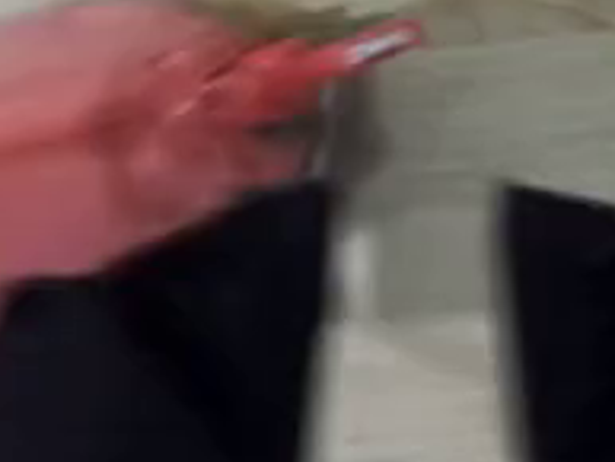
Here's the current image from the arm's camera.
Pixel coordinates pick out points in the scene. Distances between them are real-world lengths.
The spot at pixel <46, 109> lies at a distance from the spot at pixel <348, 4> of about 88 mm.
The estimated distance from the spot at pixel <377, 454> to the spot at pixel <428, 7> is 134 mm.
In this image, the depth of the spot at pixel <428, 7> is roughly 322 mm.
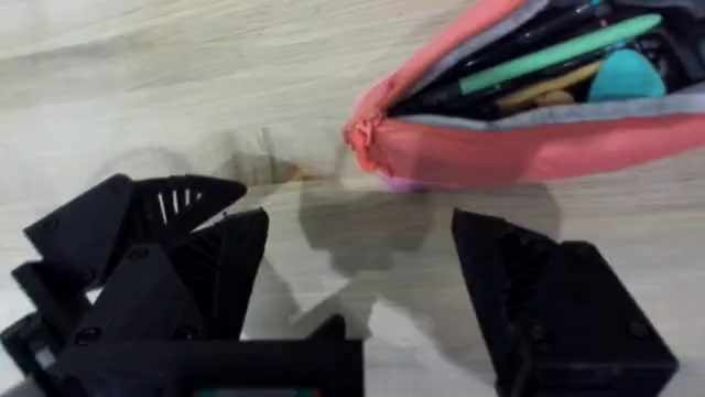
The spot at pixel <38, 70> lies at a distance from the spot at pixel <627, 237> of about 501 mm.
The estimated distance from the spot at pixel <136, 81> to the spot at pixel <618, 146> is 357 mm.
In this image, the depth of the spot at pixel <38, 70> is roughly 362 mm.
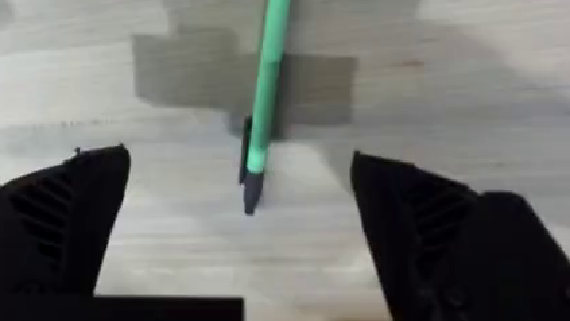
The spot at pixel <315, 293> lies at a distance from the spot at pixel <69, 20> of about 231 mm.
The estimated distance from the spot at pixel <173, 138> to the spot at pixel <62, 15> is 89 mm.
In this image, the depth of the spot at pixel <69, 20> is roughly 243 mm.
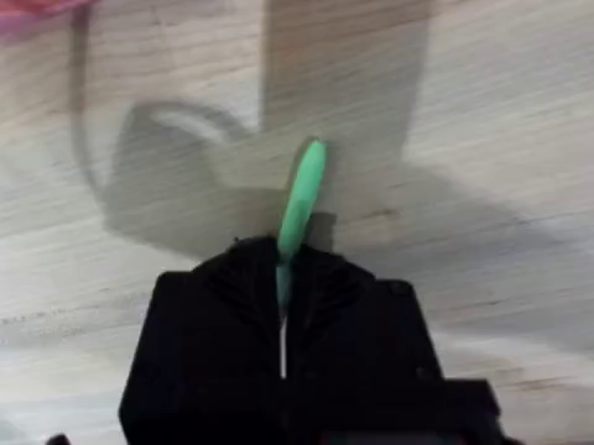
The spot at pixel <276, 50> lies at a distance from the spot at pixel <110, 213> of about 101 mm.
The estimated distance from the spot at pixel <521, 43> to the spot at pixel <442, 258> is 94 mm.
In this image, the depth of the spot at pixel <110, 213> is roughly 198 mm.
